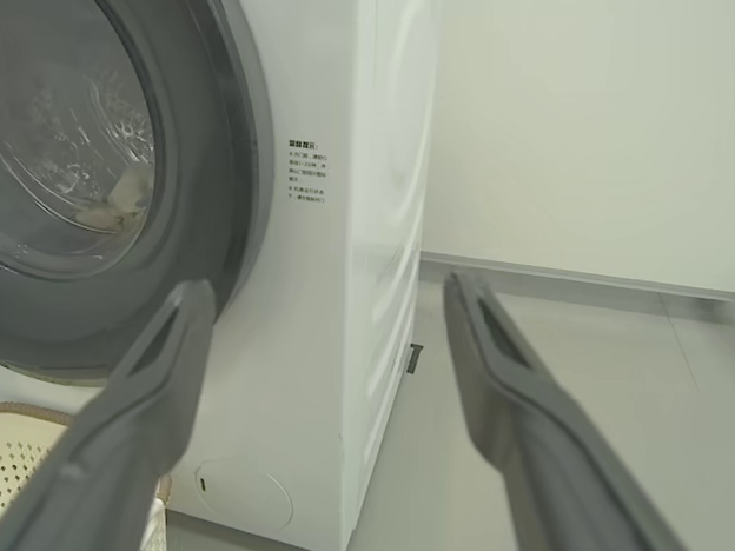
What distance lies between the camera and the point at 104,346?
0.51m

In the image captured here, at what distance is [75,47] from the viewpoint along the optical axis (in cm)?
49.5

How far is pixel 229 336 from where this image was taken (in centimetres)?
52.6

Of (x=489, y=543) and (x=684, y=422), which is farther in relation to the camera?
(x=684, y=422)

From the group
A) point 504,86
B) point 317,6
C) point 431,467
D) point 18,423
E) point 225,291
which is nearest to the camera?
point 317,6

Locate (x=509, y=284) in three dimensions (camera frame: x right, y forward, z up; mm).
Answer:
(294, 1233, -18)

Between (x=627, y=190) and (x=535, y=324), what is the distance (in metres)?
0.29

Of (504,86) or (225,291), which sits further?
(504,86)

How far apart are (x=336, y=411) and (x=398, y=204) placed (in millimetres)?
228

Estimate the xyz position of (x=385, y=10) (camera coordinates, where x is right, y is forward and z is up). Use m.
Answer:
(0.013, 0.439, 0.202)

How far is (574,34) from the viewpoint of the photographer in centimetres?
97.3

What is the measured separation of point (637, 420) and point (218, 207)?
762 mm

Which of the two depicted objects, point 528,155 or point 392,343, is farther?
point 528,155

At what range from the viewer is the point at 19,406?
647 mm

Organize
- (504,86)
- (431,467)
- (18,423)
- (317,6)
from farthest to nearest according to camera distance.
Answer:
(504,86)
(431,467)
(18,423)
(317,6)

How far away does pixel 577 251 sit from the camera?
1141 mm

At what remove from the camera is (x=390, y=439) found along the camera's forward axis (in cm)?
84.8

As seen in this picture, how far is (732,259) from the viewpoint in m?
1.09

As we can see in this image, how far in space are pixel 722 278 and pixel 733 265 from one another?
0.099 feet

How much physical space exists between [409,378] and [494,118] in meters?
0.49

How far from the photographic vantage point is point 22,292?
54.6 centimetres

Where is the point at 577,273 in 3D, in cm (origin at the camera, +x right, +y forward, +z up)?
(40.9, 116.2, 0.4)

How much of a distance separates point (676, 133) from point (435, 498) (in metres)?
0.73
